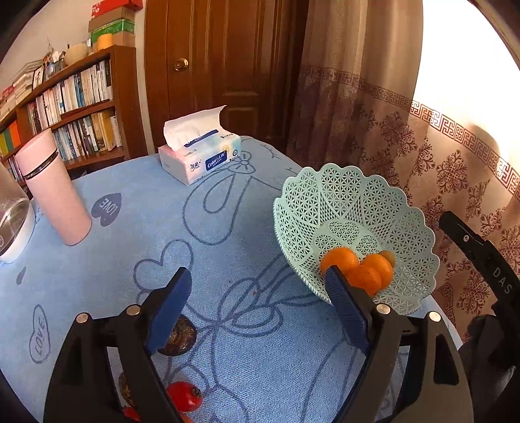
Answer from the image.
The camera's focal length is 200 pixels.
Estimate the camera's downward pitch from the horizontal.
44°
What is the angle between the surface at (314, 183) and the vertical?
33°
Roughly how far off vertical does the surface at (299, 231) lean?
53°
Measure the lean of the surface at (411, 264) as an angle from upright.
43°
